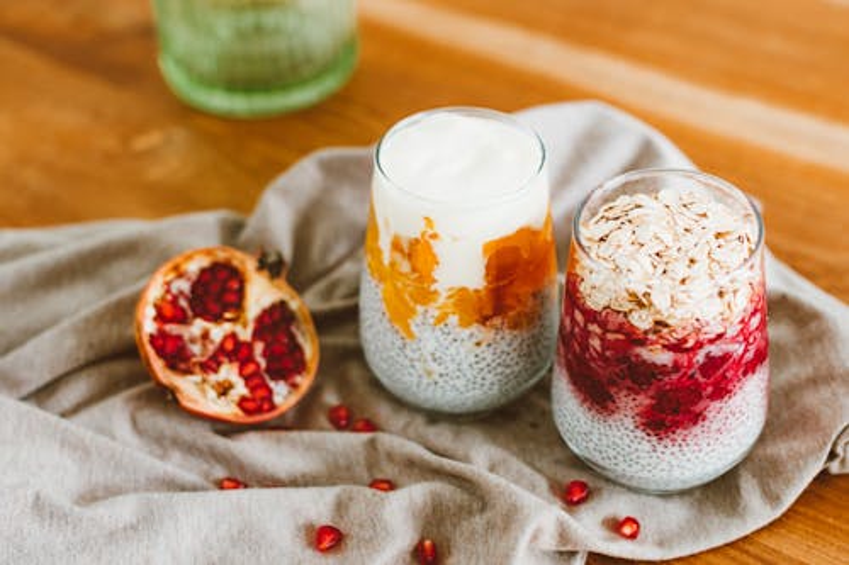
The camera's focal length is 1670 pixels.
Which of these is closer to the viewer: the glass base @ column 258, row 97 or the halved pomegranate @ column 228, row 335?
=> halved pomegranate
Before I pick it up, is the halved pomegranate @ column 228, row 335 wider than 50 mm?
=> Yes
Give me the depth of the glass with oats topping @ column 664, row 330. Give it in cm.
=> 53.9
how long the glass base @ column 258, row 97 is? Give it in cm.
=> 7.9
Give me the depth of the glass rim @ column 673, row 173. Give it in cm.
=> 59.2
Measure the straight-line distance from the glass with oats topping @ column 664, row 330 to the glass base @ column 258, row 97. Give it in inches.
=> 11.8
